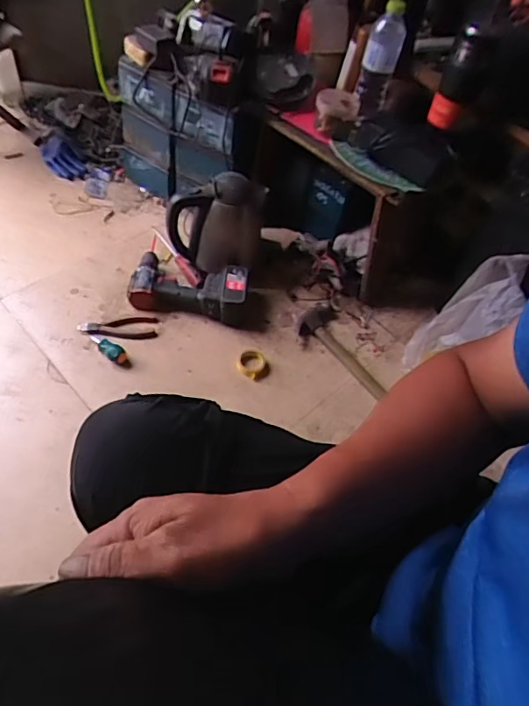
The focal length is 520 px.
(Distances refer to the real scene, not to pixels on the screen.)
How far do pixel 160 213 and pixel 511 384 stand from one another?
1.12m

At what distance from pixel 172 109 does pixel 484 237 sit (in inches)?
30.42

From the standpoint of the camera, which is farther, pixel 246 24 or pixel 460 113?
pixel 246 24

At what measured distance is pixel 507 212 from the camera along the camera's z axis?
1184 mm

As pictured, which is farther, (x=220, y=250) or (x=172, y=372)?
(x=220, y=250)

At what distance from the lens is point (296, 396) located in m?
1.04

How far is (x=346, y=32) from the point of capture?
145.4 centimetres

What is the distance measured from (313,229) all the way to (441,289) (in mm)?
354

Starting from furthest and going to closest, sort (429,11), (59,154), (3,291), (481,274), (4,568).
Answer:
(59,154) → (429,11) → (3,291) → (481,274) → (4,568)

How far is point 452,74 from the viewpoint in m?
1.02

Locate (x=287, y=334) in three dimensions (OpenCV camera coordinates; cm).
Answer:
(5.1, -4.1, 113.7)

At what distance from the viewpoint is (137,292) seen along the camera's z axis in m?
1.08

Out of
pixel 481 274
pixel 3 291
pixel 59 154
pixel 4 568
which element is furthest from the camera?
pixel 59 154

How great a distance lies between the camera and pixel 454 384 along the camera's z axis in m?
0.41

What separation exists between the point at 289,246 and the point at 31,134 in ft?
2.62

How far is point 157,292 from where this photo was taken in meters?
1.09

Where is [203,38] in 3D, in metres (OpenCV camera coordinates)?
(-0.137, -0.706, 1.175)

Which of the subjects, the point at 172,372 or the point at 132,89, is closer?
the point at 172,372

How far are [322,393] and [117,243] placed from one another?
61.0cm

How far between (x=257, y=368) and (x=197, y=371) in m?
0.12

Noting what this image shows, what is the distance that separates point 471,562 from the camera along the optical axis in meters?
0.34

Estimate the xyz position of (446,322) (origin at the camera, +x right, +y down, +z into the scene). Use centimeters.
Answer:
(35.6, -5.9, 102.5)

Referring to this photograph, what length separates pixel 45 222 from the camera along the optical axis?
1239 mm
